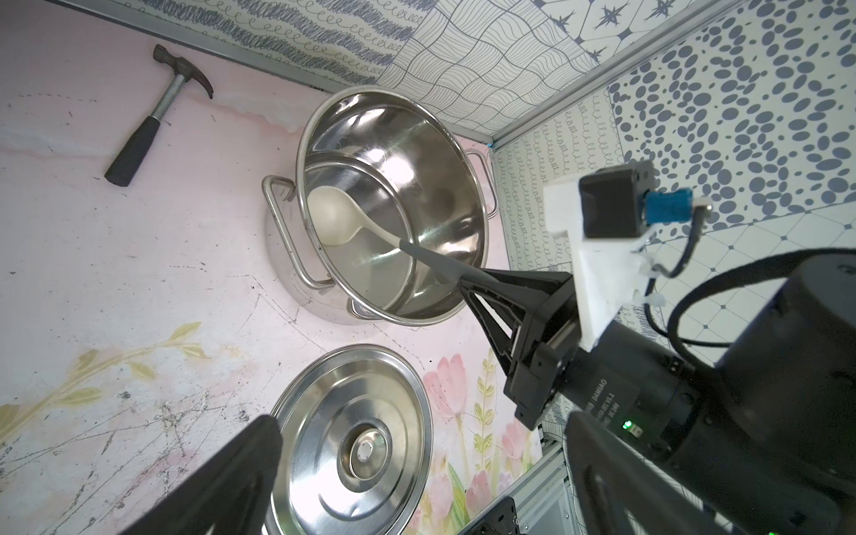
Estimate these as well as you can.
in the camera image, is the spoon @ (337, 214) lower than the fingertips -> No.
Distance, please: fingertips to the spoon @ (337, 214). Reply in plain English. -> roughly 13.1 inches
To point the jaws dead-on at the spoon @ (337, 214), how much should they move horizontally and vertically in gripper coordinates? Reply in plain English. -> The sideways and vertical offset from the gripper's axis to the spoon @ (337, 214) is 4.4 inches left and 1.5 inches down.
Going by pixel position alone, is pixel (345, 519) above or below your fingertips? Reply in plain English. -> Pixel (345, 519) appears below the fingertips in the picture.
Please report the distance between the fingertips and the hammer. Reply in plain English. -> The fingertips are 16.1 inches from the hammer.
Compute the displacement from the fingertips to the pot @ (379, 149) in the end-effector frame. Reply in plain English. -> The pot @ (379, 149) is 2.6 inches left, 0.9 inches up and 16.5 inches forward.
